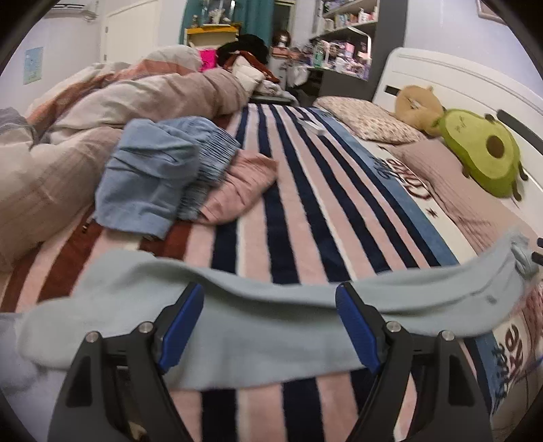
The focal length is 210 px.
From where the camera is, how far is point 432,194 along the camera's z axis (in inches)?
17.43

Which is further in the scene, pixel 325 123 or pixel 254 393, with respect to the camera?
pixel 325 123

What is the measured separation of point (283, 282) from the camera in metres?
0.231

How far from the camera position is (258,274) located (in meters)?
0.236

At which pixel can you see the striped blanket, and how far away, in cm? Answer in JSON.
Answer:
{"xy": [305, 190], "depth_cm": 38.8}

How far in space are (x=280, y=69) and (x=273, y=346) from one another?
2904 mm

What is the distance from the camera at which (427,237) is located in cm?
32.3

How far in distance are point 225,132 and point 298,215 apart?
0.647ft

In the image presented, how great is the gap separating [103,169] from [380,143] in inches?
34.99

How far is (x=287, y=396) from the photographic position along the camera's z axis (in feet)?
0.449

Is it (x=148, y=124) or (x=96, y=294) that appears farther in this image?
(x=148, y=124)

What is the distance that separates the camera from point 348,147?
0.612m

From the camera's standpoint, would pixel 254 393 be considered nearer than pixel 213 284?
Yes

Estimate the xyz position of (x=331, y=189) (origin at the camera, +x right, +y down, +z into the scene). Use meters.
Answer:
(0.124, -0.080, 0.402)

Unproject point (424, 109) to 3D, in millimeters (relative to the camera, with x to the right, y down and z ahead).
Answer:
(728, -561, 652)

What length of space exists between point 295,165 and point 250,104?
73.1 cm

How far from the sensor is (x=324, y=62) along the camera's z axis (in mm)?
1111

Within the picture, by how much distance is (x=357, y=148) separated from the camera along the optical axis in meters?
0.617

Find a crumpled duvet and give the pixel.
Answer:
(102, 108)
